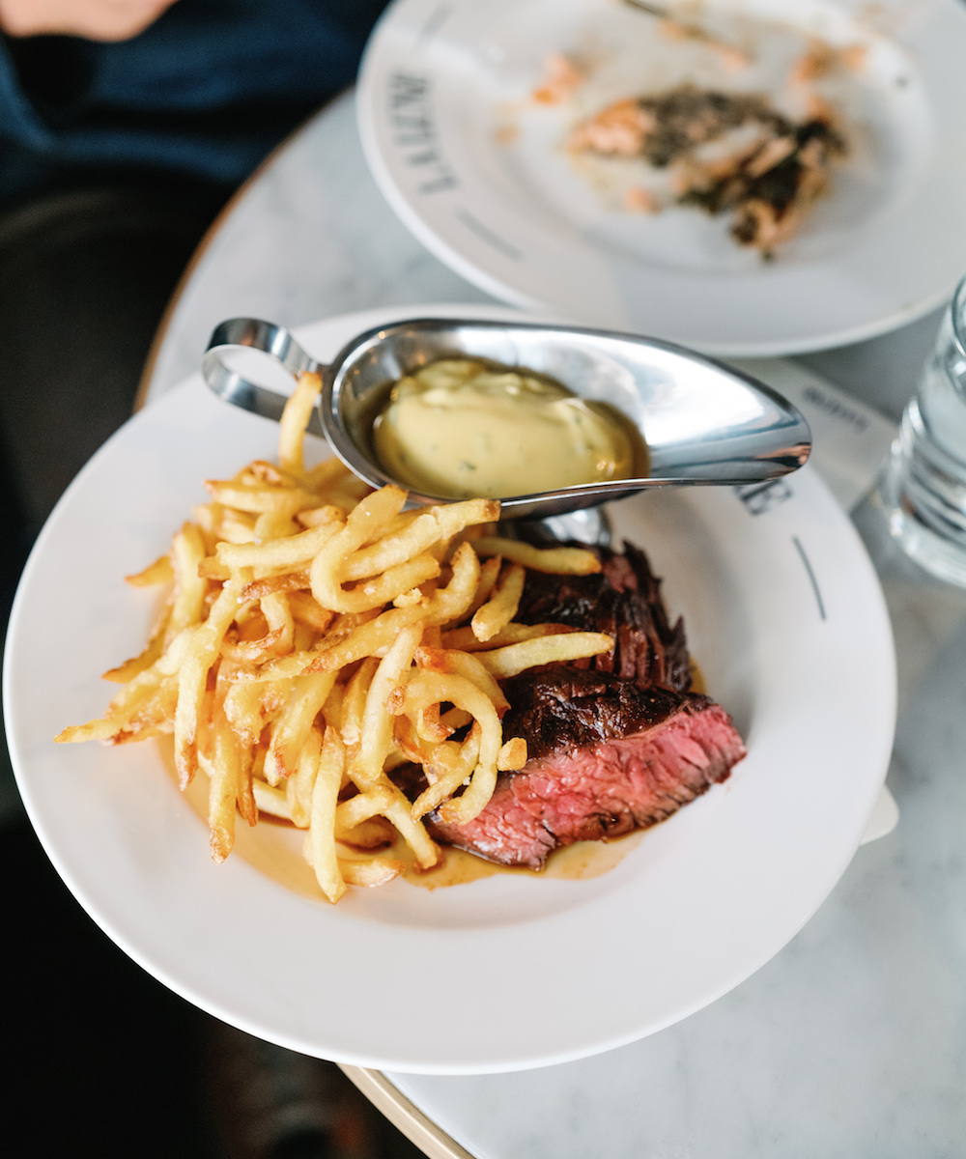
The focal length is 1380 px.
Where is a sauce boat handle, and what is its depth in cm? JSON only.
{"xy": [241, 384], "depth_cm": 45.1}
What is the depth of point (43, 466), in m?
0.592
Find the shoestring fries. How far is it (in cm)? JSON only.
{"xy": [334, 656], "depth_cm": 38.3}
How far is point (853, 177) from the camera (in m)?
0.566
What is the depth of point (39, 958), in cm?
52.1
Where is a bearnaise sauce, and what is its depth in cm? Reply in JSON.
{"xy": [497, 433], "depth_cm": 43.7}
